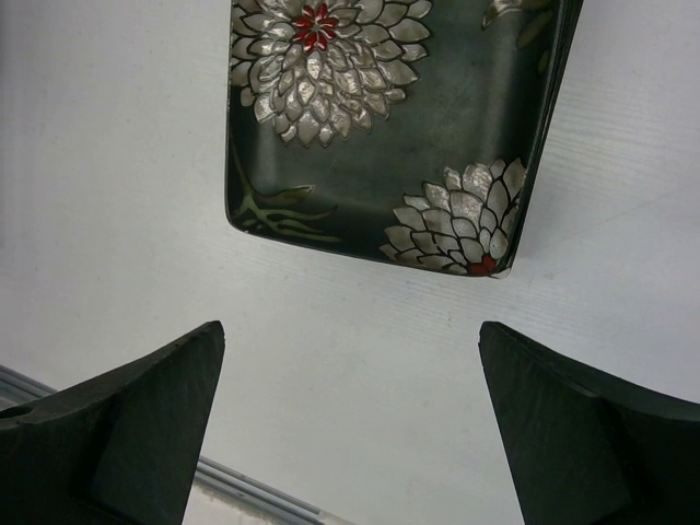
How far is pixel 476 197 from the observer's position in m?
0.250

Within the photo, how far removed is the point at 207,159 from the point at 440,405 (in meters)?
0.290

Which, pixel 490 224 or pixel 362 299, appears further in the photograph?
pixel 362 299

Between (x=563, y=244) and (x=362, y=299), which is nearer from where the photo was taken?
(x=563, y=244)

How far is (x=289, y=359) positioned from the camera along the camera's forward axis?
0.395 m

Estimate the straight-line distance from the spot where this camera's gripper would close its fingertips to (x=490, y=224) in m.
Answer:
0.138

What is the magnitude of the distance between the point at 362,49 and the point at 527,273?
0.192m

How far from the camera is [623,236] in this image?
11.46 inches

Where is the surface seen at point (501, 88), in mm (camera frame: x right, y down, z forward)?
(80, -98, 235)

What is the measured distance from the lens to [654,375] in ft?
1.001

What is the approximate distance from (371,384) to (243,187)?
19.9 cm

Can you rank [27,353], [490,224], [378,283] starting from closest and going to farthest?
1. [490,224]
2. [378,283]
3. [27,353]

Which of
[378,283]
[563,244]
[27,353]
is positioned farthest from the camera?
[27,353]

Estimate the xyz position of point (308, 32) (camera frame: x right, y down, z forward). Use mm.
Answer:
(-29, -144, 263)

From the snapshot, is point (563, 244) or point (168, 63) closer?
point (563, 244)

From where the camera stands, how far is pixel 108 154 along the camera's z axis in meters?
0.402

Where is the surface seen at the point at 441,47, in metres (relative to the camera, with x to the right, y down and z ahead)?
(0.049, -0.124, 0.243)

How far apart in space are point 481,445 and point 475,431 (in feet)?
0.045

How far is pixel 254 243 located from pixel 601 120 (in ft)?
0.914

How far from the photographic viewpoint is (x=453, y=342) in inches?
13.58

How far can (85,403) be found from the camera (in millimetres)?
80

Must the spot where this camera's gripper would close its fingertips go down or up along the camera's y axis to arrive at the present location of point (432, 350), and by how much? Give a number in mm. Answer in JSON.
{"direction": "down", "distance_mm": 46}

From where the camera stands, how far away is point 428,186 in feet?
0.847

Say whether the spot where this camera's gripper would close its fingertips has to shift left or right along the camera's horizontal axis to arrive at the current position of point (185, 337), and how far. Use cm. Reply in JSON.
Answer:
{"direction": "left", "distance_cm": 4.8}

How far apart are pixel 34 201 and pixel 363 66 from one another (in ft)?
1.280

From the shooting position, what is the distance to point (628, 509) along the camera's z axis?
0.230 feet

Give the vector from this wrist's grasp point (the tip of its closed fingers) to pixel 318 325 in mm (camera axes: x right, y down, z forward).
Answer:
(-30, 29, 229)
